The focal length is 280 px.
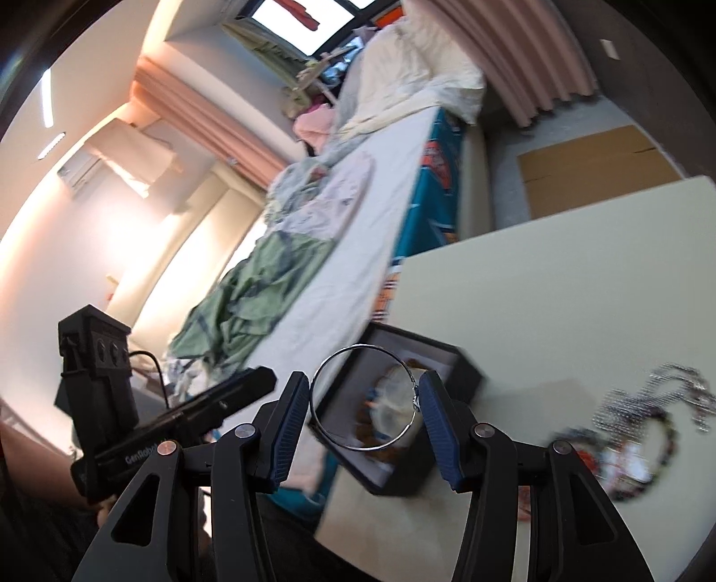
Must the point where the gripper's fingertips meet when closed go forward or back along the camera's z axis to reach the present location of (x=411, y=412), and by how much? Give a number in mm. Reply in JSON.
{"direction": "forward", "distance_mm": 62}

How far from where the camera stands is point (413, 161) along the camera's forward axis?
1.885ft

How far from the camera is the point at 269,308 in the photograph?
1.897 ft

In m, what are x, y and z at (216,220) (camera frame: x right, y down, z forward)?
(-1.252, -0.753, 2.061)

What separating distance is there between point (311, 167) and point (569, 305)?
113.3 centimetres

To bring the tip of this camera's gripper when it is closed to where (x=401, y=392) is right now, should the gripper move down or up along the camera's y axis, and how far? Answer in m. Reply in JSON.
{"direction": "down", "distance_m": 0.030}

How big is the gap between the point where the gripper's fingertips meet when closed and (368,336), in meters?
0.129

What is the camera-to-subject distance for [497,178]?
3.400 ft

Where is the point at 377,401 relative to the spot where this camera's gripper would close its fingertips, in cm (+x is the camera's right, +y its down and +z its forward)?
(1.2, 4.1, 9.1)

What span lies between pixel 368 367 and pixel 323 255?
14.06 inches

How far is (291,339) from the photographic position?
47.5 centimetres

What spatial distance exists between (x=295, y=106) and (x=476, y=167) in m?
1.693

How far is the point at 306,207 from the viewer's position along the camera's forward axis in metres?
0.751

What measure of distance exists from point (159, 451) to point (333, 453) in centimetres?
16.1

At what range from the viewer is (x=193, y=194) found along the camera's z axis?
1.931 m

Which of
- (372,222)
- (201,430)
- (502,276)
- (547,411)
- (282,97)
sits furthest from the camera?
(282,97)

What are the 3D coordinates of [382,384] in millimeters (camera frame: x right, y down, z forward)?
(18, 67, 234)

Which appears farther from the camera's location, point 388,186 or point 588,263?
point 388,186

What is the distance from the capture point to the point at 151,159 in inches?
59.95

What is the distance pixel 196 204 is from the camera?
1947 millimetres

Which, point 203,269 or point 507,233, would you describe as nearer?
point 507,233

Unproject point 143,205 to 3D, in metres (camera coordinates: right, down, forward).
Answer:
(-1.775, -0.833, 1.600)

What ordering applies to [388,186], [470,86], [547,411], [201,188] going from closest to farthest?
[547,411] < [388,186] < [470,86] < [201,188]

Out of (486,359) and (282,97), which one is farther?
(282,97)

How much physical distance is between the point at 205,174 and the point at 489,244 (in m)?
2.606

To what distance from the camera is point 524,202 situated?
0.864 m

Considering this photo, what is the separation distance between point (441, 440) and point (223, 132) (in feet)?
8.165
